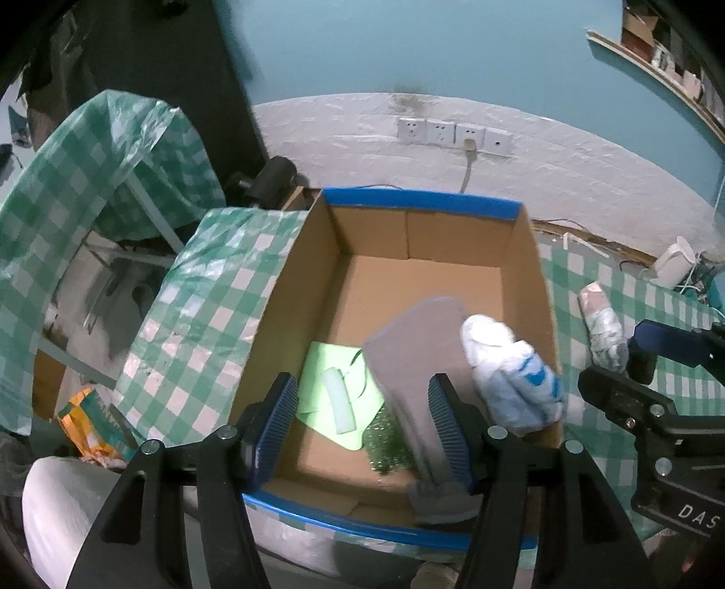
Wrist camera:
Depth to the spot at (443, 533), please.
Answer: ~12.2 cm.
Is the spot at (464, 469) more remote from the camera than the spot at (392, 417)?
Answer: Nope.
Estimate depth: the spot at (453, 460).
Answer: ~7.8 cm.
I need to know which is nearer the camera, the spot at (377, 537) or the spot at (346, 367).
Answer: The spot at (377, 537).
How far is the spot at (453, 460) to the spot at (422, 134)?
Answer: ~85.1 cm.
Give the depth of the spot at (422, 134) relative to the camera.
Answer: ~70.0 cm.
